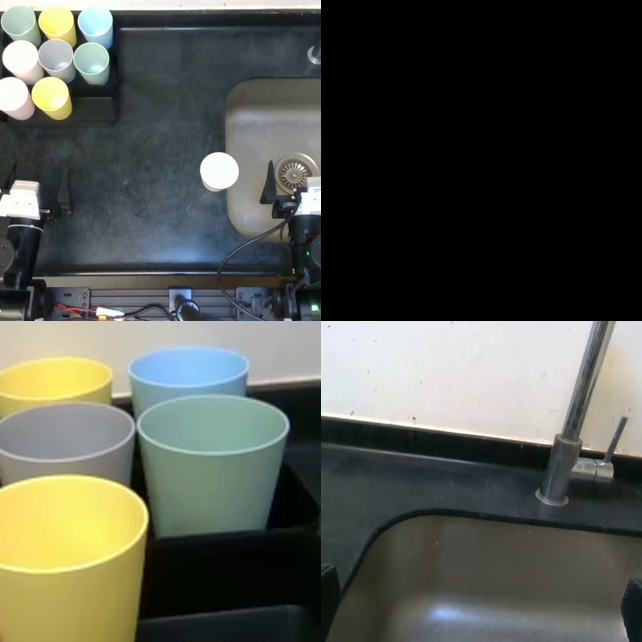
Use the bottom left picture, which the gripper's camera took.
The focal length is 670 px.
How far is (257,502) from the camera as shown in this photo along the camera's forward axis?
332mm

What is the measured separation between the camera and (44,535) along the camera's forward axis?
293mm

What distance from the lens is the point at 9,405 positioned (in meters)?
0.393

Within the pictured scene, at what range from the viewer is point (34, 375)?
427 millimetres

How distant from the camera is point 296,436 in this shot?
503mm

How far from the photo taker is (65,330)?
0.465m

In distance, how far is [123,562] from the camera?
24.3 centimetres

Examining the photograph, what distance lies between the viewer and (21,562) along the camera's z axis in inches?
11.30

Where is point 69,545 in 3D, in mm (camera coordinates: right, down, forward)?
(-41, 29, 295)

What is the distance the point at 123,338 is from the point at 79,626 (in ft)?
0.883

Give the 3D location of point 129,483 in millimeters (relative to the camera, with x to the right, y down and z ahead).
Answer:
(-17, 2, 351)

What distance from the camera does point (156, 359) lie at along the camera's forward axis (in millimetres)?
447

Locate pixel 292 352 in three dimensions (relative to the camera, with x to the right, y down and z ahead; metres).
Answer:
(0.090, -0.088, 0.490)

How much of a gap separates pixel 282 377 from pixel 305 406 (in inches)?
1.03

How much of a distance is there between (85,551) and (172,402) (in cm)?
11.1
